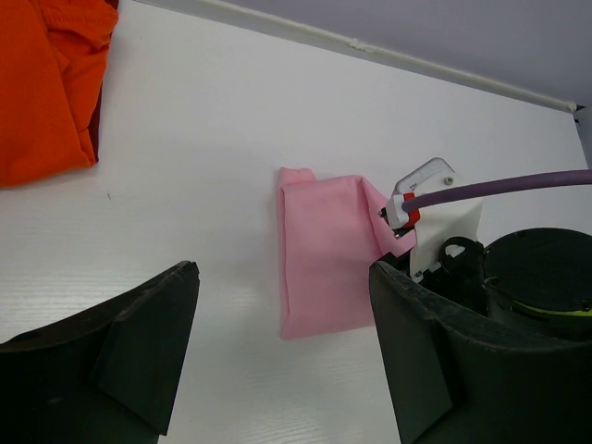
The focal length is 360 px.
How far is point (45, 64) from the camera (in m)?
0.31
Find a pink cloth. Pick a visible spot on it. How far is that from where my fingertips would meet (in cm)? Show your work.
Where the fingertips would meet: at (284, 266), depth ≈ 14.9 cm
Pink cloth: at (334, 235), depth ≈ 41.2 cm
Forward = object depth - fingertip depth = 41.2 - 14.9 = 26.3 cm
Right of the fingertips ≈ 4.6 cm
Down from the fingertips ≈ -0.7 cm
Distance = √(forward² + right² + down²) = √(26.3² + 4.6² + (-0.7)²) = 26.7 cm
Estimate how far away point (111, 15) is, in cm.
35.2
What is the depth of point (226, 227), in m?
0.39
